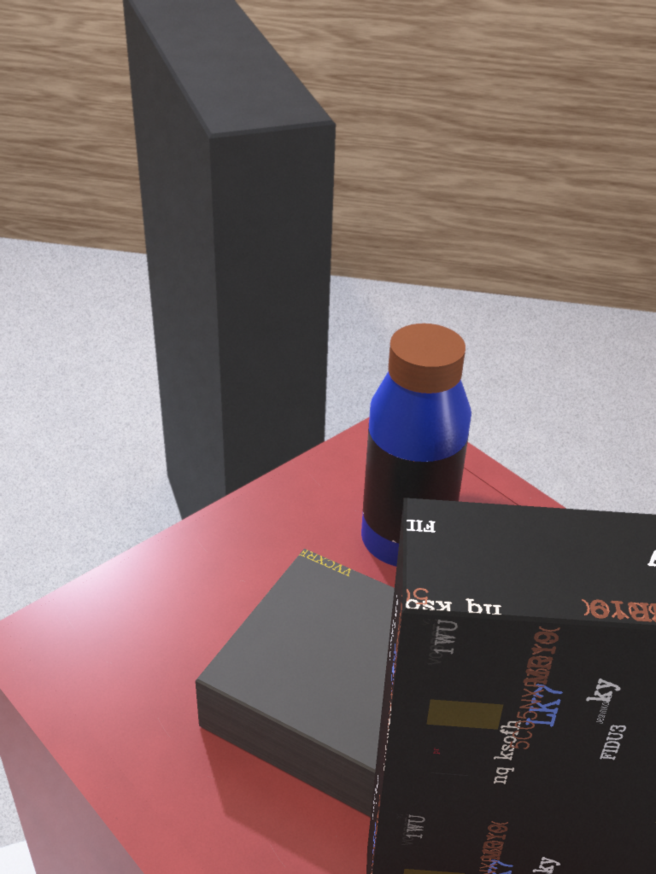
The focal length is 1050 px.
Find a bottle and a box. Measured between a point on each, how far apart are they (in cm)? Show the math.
Bottle: at (414, 432), depth ≈ 42.0 cm
Box: at (307, 678), depth ≈ 38.5 cm
Offset across the image ≈ 10.0 cm
Depth offset = 42.0 - 38.5 = 3.5 cm
Distance = √(offset across the image² + depth offset²) = √(10.0² + 3.5²) = 10.6 cm
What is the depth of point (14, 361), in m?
2.643
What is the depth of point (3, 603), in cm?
203.8
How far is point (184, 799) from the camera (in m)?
0.379
